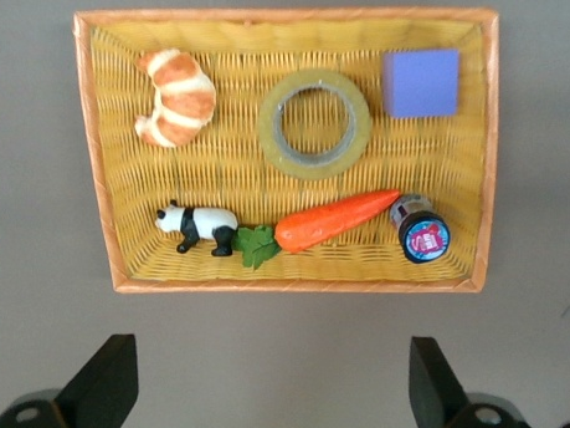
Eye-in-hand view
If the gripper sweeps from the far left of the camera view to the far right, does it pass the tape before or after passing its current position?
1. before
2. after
2. after

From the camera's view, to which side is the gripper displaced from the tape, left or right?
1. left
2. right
1. left

